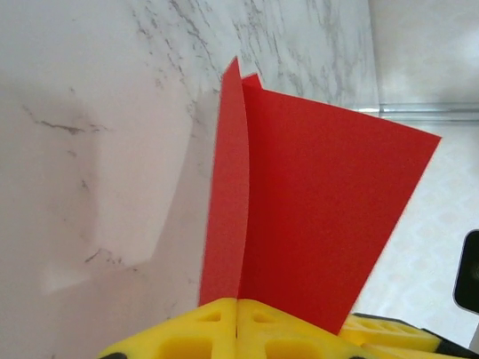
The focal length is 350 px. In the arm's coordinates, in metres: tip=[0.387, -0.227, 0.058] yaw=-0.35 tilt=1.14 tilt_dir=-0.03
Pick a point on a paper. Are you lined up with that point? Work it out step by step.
Paper: pixel (306, 211)
Spot straight below the gripper: (109, 284)
Offset right in the image ≈ 0.027 m
Offset up in the image ≈ 0.026 m
Image right, in the arm's axes = (cos(yaw), sin(yaw)) = (cos(-0.35), sin(-0.35)) = (0.939, -0.343)
Image up, in the arm's axes = (-sin(yaw), cos(yaw)) = (0.343, 0.939)
Move = offset right × image right + offset up × image up = 0.027 × (0.939, -0.343) + 0.026 × (0.343, 0.939) = (0.034, 0.015) m
Target = tip + move = (0.387, -0.227) + (0.034, 0.015) = (0.421, -0.212) m
Distance to move = √(0.034² + 0.015²) = 0.037 m
Lined up (within 0.02 m)? 0.037 ≥ 0.02, so no
